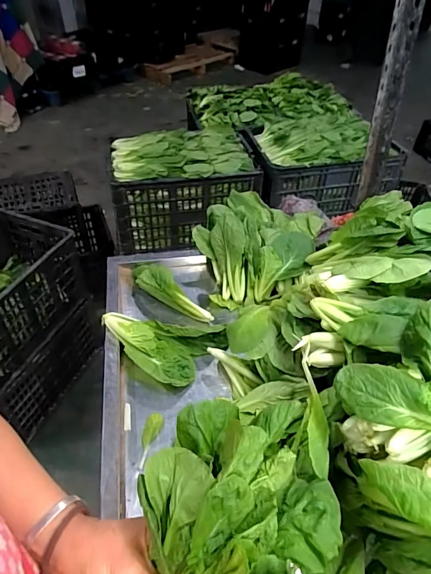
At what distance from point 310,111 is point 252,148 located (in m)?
0.385

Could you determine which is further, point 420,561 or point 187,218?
point 187,218

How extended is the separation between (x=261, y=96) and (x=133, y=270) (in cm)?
119.7

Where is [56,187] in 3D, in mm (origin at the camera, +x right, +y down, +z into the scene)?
(-658, -413, 1620)

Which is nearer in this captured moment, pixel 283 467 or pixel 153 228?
pixel 283 467

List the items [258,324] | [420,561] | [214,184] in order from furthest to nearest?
[214,184] > [258,324] > [420,561]

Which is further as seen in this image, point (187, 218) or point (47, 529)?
point (187, 218)

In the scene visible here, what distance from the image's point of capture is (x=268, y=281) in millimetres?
617

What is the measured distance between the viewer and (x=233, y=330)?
520 millimetres

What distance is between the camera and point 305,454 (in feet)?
1.231

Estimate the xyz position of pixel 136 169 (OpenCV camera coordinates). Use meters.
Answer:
(-0.234, -0.349, 1.162)

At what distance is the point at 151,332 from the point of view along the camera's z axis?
557 mm

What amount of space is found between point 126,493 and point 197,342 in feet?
0.713

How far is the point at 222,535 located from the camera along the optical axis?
285mm

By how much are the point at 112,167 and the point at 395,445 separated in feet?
3.646

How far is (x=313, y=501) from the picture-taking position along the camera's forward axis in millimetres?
308

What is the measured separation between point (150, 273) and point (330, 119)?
1125 mm

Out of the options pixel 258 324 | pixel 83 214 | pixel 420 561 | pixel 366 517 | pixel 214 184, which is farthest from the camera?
pixel 83 214

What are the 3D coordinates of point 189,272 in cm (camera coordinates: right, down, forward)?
(-4.8, -2.6, 71.3)

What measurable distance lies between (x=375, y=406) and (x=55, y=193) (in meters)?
1.574

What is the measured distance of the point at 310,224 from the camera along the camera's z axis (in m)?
0.651

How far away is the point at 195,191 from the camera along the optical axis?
1226 mm

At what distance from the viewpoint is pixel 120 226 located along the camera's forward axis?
4.094ft
